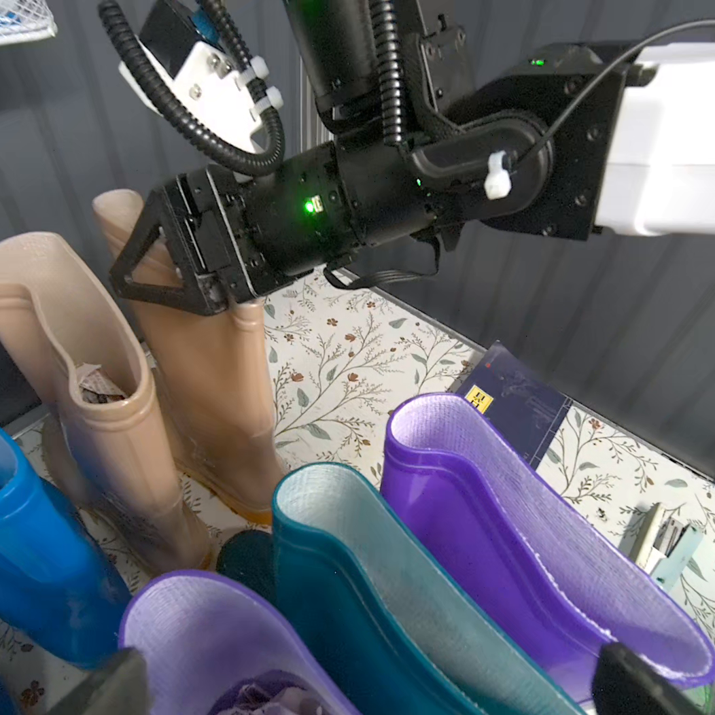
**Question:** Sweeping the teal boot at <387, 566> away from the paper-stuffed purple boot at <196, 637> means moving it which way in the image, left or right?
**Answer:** Right.

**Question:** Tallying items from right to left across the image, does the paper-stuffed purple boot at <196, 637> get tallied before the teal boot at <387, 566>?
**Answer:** No.

